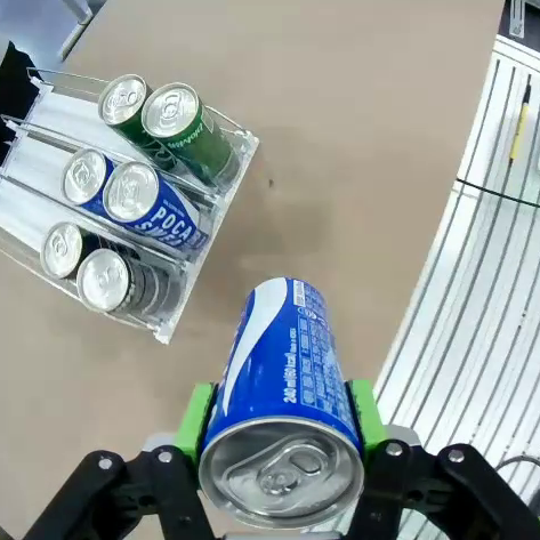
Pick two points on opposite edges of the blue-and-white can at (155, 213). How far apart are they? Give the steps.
True span ≈ 4.8 cm
Edge pixels: (144, 235), (171, 185)
Span in pixels = sqrt((171 - 144)^2 + (235 - 185)^2) = 57 px
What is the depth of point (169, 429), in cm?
42.5
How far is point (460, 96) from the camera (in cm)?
42.4
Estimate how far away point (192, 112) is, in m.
0.31
